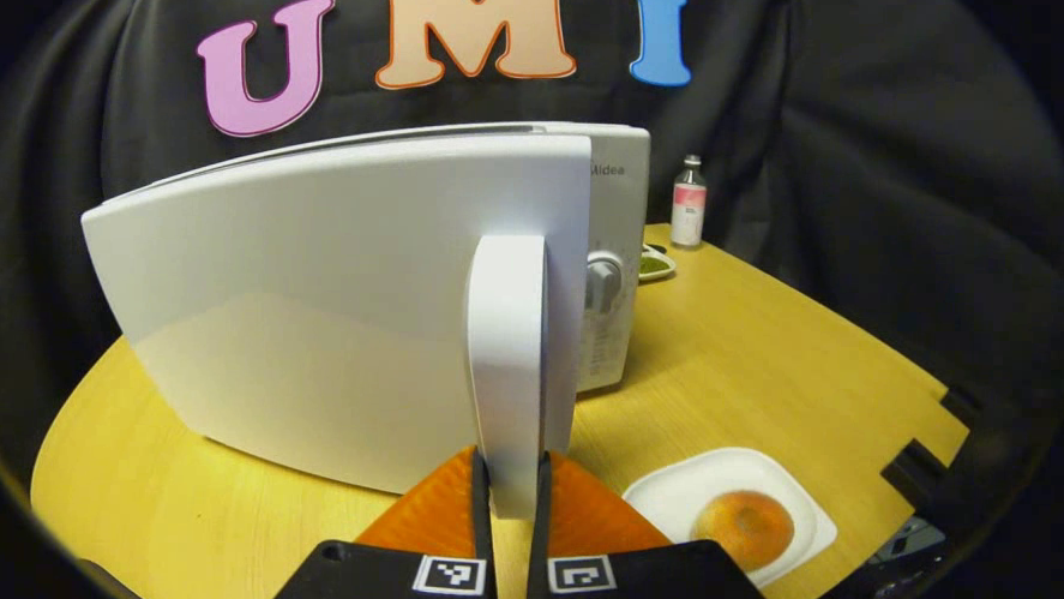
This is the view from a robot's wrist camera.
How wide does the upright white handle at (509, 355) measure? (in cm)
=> About 1.9 cm.
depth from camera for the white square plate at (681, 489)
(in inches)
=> About 8.8 in.
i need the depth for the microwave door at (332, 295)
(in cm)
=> About 13.0 cm.
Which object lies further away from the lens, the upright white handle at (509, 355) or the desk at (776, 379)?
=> The desk.
